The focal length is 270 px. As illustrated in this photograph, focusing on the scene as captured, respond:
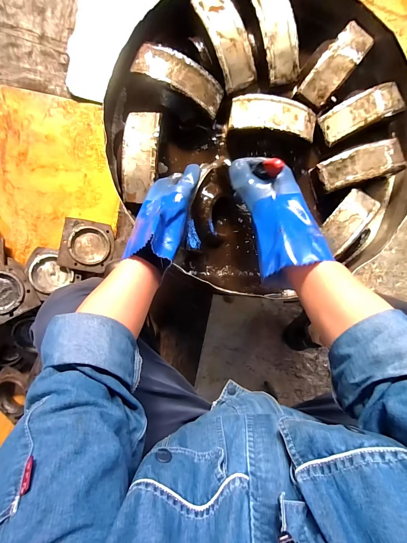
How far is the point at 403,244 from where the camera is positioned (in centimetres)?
90.2

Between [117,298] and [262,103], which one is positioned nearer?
[117,298]

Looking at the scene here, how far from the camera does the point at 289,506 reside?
0.676ft

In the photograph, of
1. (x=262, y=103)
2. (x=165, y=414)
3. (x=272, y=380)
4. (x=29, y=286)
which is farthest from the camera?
(x=272, y=380)

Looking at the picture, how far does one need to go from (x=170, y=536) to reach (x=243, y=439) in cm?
10.9

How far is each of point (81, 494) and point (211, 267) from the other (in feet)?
1.329

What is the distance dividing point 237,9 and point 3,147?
31.04 inches

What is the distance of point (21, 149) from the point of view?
0.856 metres

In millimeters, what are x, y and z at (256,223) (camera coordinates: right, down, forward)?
(73, -65, 387)

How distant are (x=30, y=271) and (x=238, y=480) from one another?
78.7 centimetres

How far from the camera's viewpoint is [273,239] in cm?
35.7

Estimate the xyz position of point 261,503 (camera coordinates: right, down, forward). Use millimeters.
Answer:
(47, 191, 209)

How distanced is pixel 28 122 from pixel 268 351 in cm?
106.0

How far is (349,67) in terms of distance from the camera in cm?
51.8

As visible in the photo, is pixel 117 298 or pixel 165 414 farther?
pixel 165 414

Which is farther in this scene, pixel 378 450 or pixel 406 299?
pixel 406 299

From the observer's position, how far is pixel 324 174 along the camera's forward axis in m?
0.527

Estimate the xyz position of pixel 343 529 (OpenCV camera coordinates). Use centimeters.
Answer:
(9.5, 17.8, 17.7)

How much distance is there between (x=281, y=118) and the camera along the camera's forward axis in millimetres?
504

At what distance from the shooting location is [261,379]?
85.6 cm

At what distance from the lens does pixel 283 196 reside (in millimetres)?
382

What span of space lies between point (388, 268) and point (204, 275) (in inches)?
27.95

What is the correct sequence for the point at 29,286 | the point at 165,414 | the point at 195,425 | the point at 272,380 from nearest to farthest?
the point at 195,425
the point at 165,414
the point at 29,286
the point at 272,380
